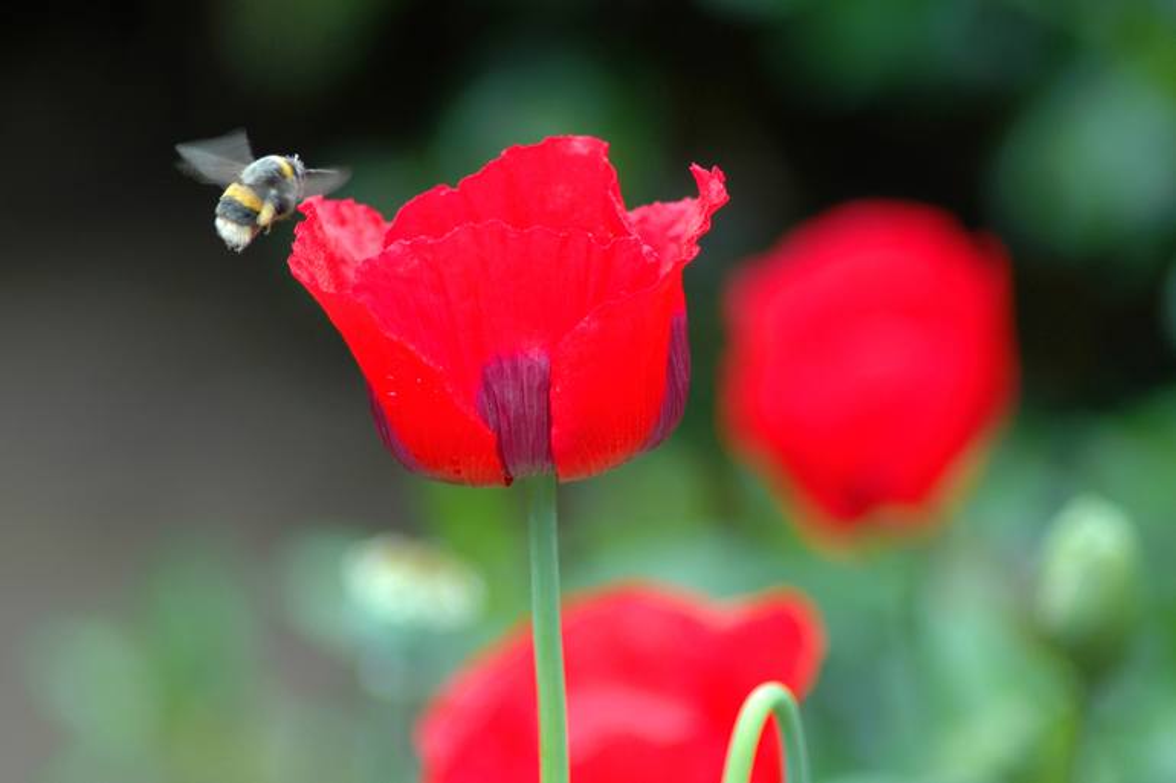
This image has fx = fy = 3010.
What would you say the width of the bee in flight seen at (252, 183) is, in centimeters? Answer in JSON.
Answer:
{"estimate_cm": 2.8}
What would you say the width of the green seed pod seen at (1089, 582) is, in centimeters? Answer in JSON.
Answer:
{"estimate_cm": 2.1}
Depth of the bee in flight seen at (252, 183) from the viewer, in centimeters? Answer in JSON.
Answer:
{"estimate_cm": 53.8}
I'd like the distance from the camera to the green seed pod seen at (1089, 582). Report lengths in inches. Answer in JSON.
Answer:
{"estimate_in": 24.4}
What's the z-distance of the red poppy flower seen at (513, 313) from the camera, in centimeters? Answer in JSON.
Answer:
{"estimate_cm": 44.9}
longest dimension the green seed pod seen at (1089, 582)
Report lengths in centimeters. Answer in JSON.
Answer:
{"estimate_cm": 3.6}
